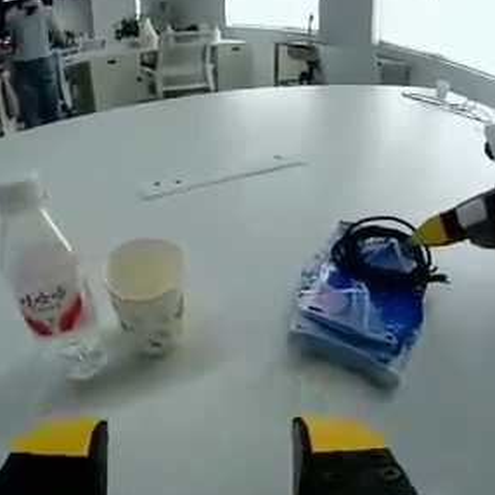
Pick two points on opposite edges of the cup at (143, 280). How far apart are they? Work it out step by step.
Actual size ~ 9.4 cm
Endpoints: (142, 239), (146, 353)
Size in pixels = sqrt((146 - 142)**2 + (353 - 239)**2) = 114 px
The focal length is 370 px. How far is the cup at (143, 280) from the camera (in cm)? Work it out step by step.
Distance from the camera = focal length * actual size / size in pixels = 370 * 9.4 / 114 = 30.5 cm
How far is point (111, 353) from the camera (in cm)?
30.3
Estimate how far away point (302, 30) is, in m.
3.010
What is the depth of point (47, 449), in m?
0.085
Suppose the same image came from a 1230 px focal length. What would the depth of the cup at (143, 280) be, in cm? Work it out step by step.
Distance from the camera = focal length * actual size / size in pixels = 1230 * 9.4 / 114 = 101.4 cm
